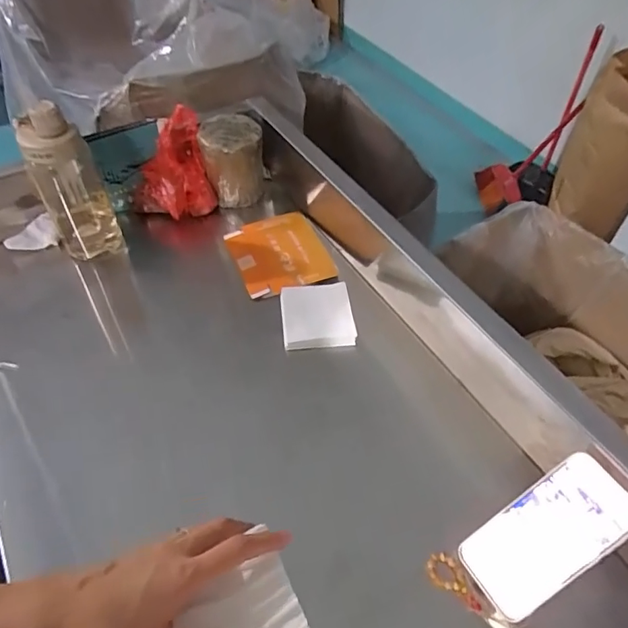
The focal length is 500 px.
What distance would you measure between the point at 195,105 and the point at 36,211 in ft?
1.03

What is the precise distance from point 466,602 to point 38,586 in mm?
354

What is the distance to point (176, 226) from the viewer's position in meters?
0.83

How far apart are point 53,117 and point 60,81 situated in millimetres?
553

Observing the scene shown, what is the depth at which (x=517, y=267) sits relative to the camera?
1.01m

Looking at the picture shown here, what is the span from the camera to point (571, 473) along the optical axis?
459 mm

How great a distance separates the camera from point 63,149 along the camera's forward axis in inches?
24.32

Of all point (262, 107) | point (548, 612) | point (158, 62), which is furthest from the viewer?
point (158, 62)

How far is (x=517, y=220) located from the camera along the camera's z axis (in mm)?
964

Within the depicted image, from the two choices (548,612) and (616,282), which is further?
(616,282)

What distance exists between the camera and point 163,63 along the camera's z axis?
935mm

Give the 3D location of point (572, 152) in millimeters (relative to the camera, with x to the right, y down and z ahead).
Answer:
(890, -556, 1735)

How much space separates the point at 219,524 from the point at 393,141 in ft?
3.78

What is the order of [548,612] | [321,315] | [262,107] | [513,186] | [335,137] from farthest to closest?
[513,186] > [335,137] > [262,107] > [321,315] > [548,612]

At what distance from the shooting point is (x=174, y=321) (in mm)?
717

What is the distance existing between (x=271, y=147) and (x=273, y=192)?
0.08m

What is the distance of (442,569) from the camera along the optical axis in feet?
1.56

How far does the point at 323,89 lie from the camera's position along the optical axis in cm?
141.7

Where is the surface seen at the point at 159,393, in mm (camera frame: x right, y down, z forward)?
(-202, 103, 658)

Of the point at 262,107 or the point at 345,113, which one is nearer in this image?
the point at 262,107

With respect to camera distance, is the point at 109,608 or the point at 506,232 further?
the point at 506,232

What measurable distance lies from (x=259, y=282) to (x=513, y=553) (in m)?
0.45

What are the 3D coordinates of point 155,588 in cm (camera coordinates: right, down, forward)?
(-10.5, 18.2, 33.4)
